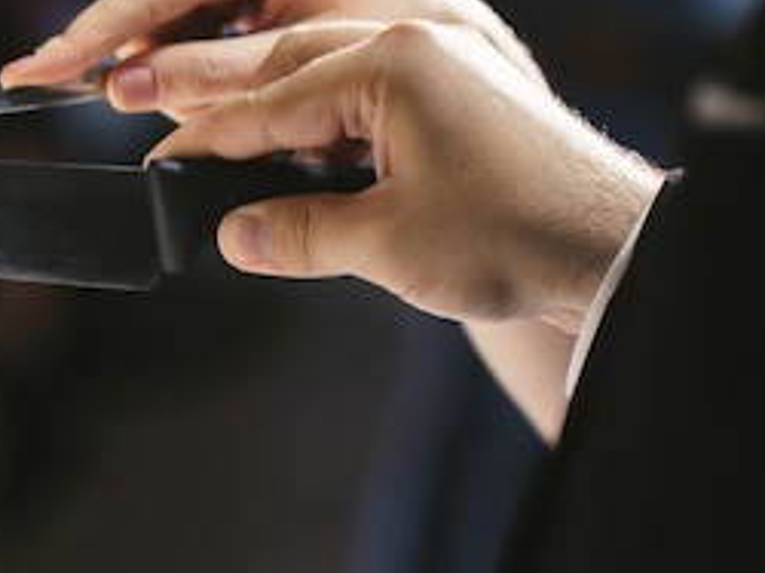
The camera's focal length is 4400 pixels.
the white shirt cuff near (604, 298) z distance from camera = 136 cm.
